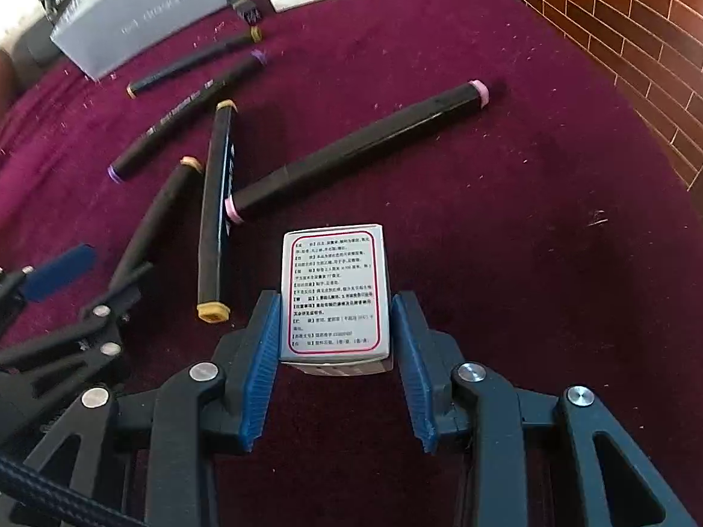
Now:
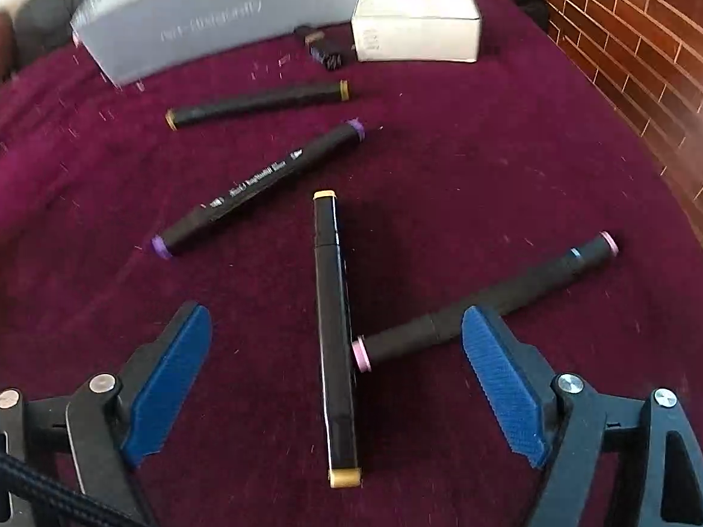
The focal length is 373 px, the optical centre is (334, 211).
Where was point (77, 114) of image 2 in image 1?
[67, 110]
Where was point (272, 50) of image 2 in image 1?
[211, 22]
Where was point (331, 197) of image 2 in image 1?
[230, 106]
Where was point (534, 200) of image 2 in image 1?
[409, 73]
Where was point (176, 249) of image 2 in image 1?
[123, 174]
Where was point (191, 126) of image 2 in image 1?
[146, 92]
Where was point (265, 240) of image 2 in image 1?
[185, 151]
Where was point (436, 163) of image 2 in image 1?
[322, 66]
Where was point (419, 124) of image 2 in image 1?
[314, 43]
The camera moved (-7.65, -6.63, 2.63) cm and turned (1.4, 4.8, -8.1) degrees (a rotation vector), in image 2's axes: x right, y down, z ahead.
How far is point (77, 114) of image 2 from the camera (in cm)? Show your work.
Same point in image 1: (67, 110)
Lens distortion: too large to triangulate
Depth by eye ≈ 33.2 cm
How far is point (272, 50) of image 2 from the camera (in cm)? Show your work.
Same point in image 1: (211, 22)
Lens distortion: too large to triangulate
Depth by eye ≈ 32.5 cm
